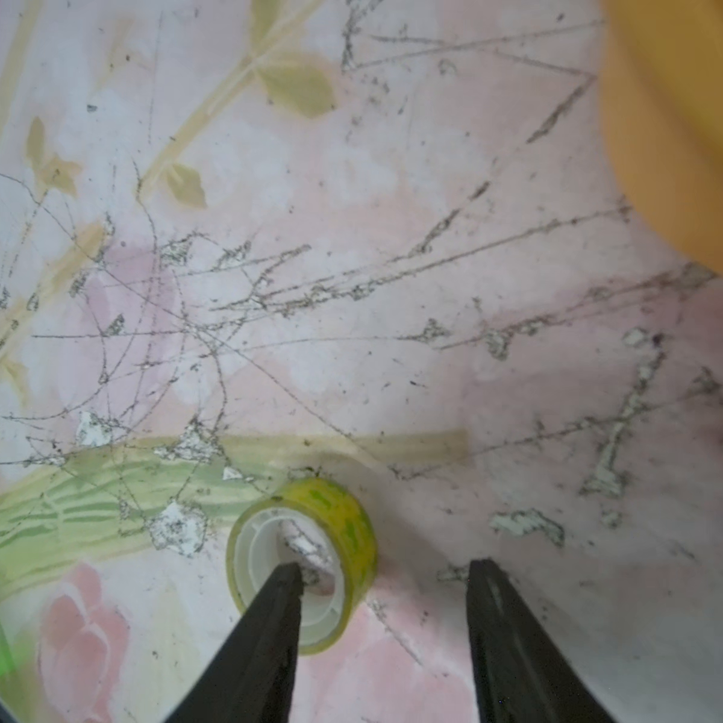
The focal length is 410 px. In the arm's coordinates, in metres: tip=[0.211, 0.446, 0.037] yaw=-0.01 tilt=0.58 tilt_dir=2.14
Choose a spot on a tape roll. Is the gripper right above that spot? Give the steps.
Tape roll: at (348, 517)
Spot straight below the gripper: (408, 546)
Offset right in the image ≈ -0.015 m
Offset up in the image ≈ 0.008 m
Image right, in the arm's axes = (cos(yaw), sin(yaw)) = (cos(-0.01), sin(-0.01)) = (1.000, -0.010)
Image up, in the arm's axes = (-sin(yaw), cos(yaw)) = (0.010, 1.000)
Move = offset right * image right + offset up * image up = -0.015 * (1.000, -0.010) + 0.008 * (0.010, 1.000) = (-0.015, 0.008) m
New position = tip + move = (0.211, 0.446) + (-0.015, 0.008) = (0.196, 0.454) m
Distance to move = sqrt((-0.015)^2 + 0.008^2) = 0.017 m
Lined up (within 0.02 m)? 0.017 < 0.02, so yes
